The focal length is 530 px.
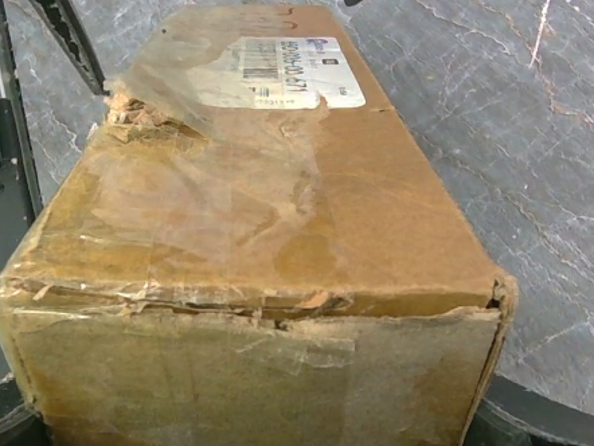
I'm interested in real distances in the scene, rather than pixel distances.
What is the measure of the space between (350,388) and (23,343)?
0.153 ft

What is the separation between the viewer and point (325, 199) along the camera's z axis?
9.2 centimetres

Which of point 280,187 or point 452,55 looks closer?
point 280,187

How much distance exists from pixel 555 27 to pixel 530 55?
25mm

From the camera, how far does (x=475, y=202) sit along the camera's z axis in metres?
0.281

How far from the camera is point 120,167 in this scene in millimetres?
98

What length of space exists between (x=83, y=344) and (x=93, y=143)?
0.052m

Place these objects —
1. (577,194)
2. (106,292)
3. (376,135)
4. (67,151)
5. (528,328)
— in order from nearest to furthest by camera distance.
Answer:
(106,292) → (376,135) → (528,328) → (577,194) → (67,151)

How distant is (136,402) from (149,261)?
22 mm

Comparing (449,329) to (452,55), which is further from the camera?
(452,55)

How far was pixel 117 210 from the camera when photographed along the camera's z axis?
3.30 inches

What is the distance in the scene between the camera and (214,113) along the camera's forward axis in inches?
4.98

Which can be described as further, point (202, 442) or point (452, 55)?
point (452, 55)

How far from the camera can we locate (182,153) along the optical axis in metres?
0.105

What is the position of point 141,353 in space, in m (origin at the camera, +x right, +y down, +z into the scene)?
(-0.022, 0.018, 0.071)

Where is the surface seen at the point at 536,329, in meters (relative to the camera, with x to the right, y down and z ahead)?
(0.114, 0.051, 0.253)

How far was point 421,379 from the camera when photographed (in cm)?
7.6

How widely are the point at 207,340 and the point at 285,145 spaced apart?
0.178 feet

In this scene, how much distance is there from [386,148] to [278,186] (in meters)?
0.029

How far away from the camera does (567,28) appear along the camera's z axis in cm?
31.8

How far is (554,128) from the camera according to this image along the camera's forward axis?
29.4cm

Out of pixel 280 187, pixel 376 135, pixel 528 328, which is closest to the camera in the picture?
pixel 280 187

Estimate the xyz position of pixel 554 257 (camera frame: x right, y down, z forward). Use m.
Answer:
(0.127, 0.017, 0.267)
